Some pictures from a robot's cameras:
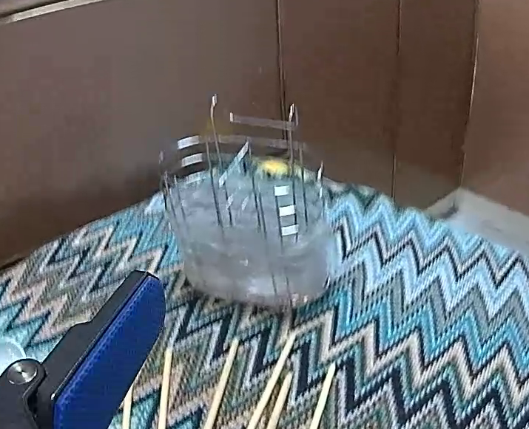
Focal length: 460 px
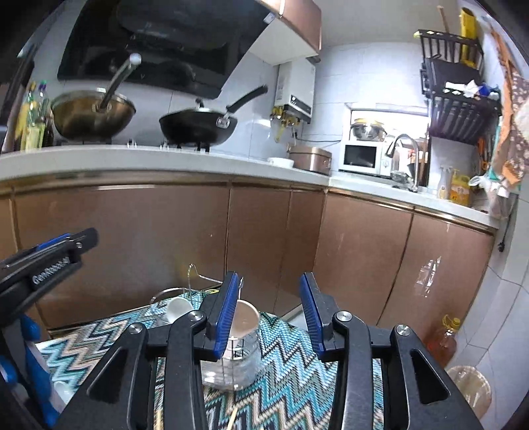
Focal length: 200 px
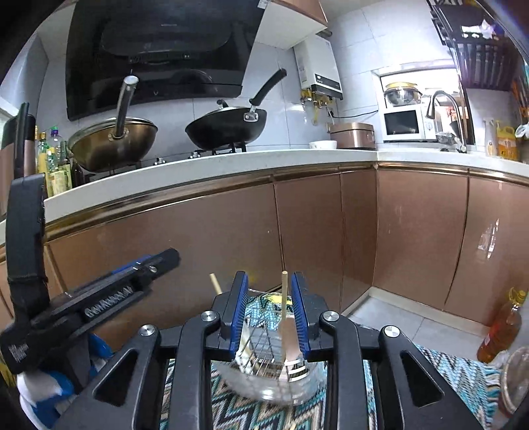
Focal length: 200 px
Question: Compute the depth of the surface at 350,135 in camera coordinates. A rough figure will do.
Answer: 114 centimeters

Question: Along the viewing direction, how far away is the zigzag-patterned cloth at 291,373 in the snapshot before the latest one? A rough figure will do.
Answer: 27 centimeters

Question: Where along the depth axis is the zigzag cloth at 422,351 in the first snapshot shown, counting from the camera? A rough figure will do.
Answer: 35 centimeters

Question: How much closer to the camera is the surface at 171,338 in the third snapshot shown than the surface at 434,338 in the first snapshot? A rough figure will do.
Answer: 30 centimeters

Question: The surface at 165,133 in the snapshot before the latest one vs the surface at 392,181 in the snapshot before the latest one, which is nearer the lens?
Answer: The surface at 165,133 in the snapshot before the latest one

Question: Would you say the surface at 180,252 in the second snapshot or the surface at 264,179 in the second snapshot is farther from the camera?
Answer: The surface at 264,179 in the second snapshot

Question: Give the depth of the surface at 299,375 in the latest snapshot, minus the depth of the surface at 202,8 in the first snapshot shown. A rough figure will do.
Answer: -38 centimeters

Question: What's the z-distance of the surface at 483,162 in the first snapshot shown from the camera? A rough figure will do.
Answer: 110 centimeters

